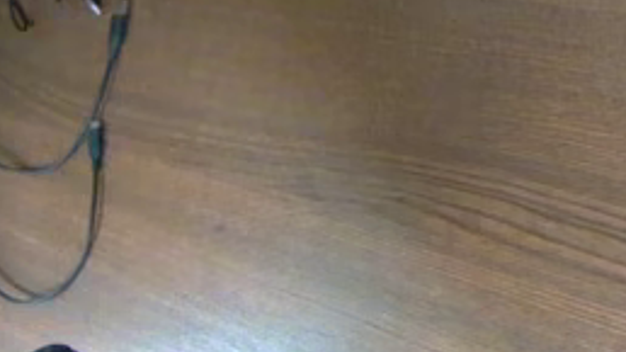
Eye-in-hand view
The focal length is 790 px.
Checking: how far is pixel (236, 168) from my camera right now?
57.6 centimeters.
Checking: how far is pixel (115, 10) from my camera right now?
69.5 centimeters.
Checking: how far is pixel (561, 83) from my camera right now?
41.4 centimeters.
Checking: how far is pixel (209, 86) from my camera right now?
60.5 centimeters.
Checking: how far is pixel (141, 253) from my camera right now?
63.3 centimeters.
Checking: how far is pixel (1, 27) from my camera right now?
81.0 centimeters.
